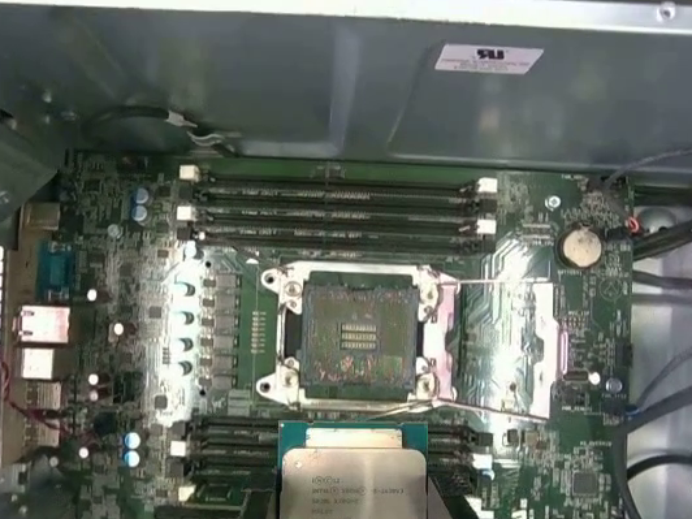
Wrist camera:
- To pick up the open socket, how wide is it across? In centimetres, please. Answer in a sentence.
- It measures about 8.5 centimetres.
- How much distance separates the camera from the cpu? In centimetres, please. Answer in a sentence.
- The depth is 14.6 centimetres.
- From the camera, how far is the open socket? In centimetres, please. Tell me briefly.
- Around 26.5 centimetres.
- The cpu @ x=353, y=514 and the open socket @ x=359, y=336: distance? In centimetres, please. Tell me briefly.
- About 12.7 centimetres.
